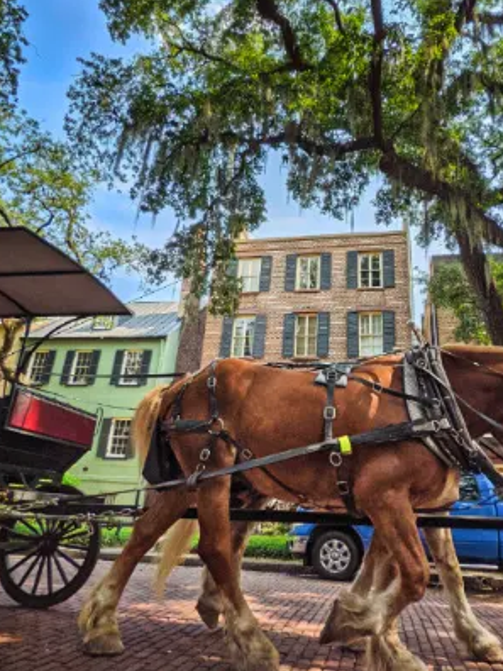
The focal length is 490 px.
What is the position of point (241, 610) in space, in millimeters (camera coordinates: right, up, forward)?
(-59, -1962, 3586)

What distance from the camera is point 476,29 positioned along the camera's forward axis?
8.87m

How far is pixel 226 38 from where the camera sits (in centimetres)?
1018

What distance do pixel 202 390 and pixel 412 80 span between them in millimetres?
6866

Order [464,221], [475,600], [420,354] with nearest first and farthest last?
[420,354] < [475,600] < [464,221]

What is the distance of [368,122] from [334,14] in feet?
8.73

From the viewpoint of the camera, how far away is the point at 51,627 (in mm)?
4534

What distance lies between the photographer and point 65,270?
4.78 m

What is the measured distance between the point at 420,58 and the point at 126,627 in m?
8.85

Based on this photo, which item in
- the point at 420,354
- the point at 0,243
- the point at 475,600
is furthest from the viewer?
the point at 475,600

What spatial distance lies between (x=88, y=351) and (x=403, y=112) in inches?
817

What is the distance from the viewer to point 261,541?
1306cm

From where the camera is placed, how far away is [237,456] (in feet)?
13.1

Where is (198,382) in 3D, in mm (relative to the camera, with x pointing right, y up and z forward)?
(-438, -399, 4332)

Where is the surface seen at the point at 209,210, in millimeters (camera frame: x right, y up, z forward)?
(-895, 2747, 10921)

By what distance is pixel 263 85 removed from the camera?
383 inches

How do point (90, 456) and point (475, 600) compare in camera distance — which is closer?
point (475, 600)

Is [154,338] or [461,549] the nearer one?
[461,549]

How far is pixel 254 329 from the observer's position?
23308mm

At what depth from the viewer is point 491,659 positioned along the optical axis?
12.9 ft

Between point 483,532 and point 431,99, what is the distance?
7.39 meters

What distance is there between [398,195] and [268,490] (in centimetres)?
825

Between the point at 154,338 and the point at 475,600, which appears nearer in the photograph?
the point at 475,600
